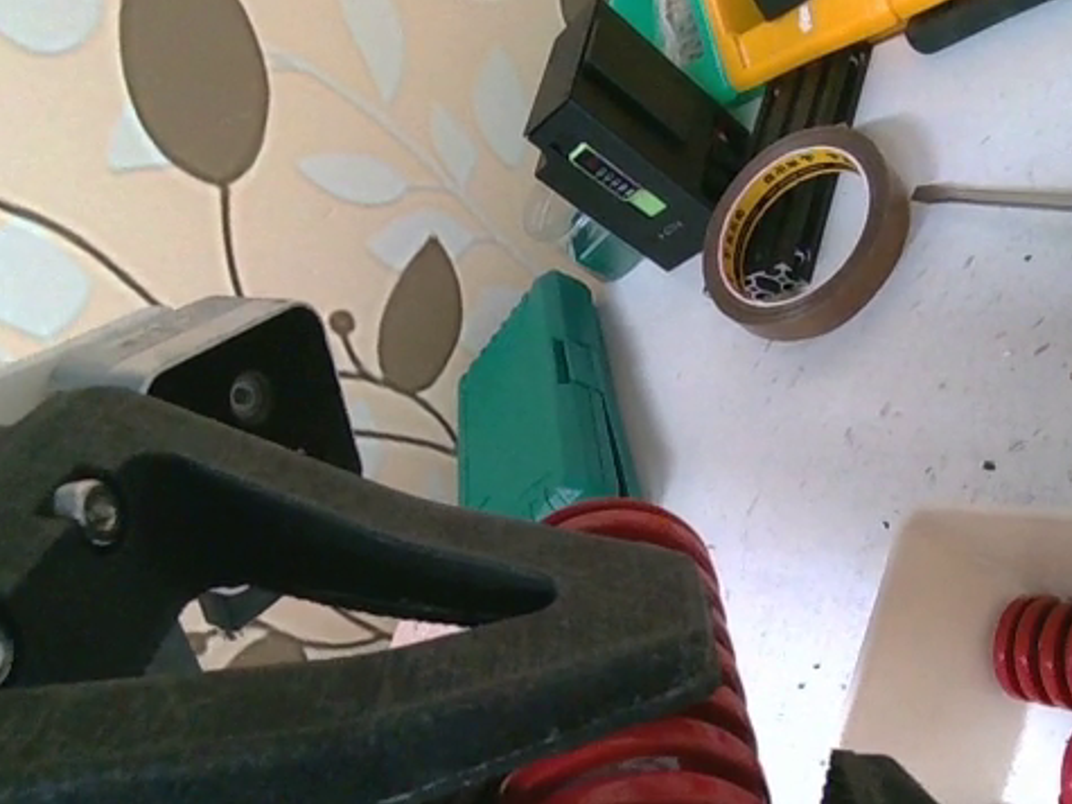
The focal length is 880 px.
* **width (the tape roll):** 3.7 in.
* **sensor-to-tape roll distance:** 15.7 in.
